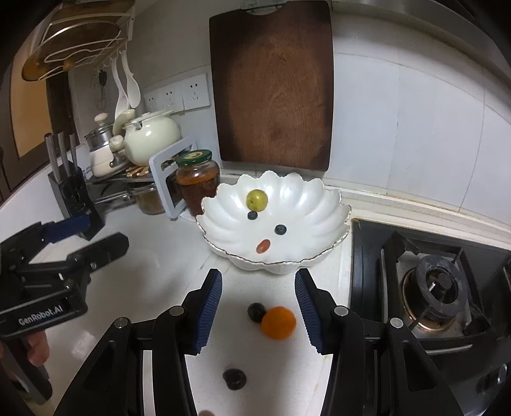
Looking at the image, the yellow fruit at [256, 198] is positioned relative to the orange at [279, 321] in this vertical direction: up.
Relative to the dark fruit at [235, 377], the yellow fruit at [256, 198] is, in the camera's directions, 2.2 cm right, 22.4 cm up and 24.8 cm forward.
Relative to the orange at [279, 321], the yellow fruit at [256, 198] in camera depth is farther.
